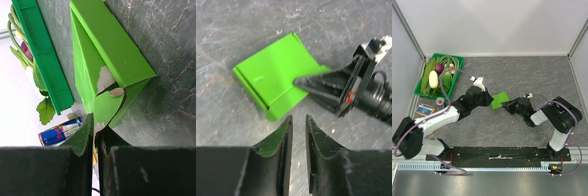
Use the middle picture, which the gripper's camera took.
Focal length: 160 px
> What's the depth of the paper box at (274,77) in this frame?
Somewhere near 0.254 m.
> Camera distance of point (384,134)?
The camera is 0.397 m from point (384,134).
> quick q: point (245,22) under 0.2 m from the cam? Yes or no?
No.
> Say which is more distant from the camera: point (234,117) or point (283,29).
Point (283,29) is the more distant one.
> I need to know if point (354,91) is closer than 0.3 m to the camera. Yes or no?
Yes.
